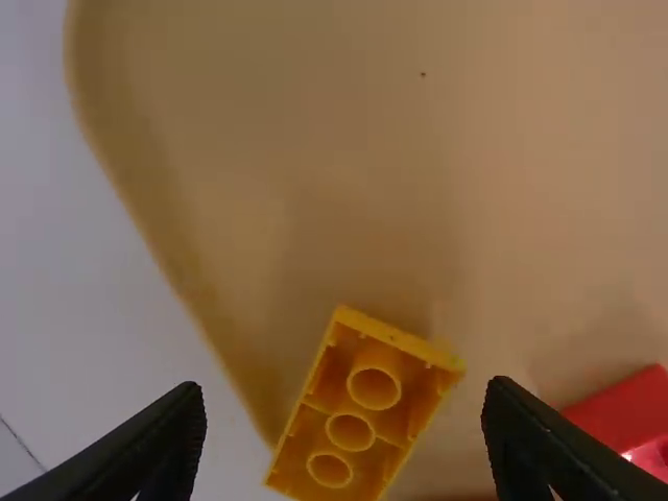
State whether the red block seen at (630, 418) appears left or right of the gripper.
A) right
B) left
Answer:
A
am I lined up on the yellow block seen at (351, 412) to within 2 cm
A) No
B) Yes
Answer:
B
